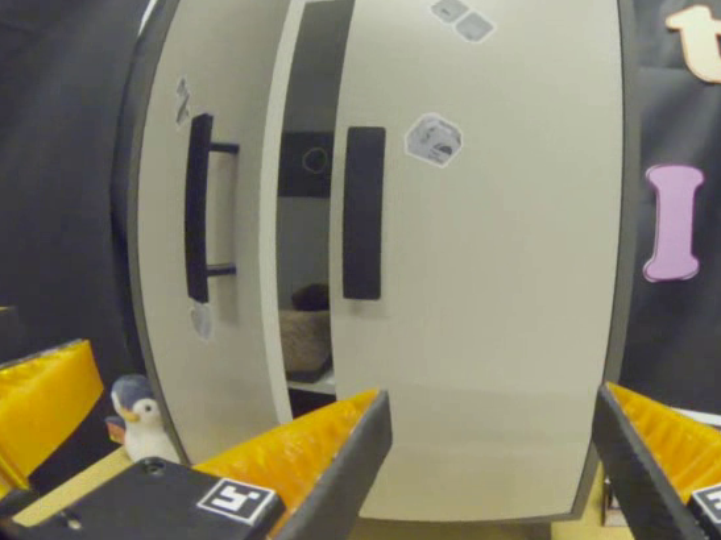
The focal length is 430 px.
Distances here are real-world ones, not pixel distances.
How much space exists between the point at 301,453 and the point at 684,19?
1142 mm

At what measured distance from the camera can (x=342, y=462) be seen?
4.40 inches

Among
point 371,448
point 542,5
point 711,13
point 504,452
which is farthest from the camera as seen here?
point 711,13

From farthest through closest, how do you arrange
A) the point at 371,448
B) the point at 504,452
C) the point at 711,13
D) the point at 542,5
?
the point at 711,13 → the point at 504,452 → the point at 542,5 → the point at 371,448

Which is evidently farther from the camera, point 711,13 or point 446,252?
point 711,13

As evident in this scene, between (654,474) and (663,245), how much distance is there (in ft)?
2.955

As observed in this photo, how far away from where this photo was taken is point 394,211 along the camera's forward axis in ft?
0.950

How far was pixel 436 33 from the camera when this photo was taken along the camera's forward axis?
25.9 cm

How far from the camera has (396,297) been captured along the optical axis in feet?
0.994

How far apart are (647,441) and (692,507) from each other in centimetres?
3.7

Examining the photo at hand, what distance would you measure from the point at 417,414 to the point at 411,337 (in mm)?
78

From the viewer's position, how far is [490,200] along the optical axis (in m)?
0.276

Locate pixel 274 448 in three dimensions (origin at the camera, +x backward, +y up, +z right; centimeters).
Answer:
(-11.7, -6.1, -3.0)

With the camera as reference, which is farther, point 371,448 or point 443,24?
point 443,24

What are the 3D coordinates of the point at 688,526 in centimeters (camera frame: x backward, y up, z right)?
(-5.3, -6.6, 6.1)

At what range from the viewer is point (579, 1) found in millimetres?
231

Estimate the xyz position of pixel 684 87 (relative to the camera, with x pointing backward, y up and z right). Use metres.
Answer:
(-0.641, 0.464, 0.695)

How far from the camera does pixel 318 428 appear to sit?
0.430 ft

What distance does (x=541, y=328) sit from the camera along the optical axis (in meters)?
0.289

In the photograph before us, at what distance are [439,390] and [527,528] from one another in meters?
0.399

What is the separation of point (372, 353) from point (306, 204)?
1.528 ft

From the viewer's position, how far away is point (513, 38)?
0.815 ft

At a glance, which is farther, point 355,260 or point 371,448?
point 355,260
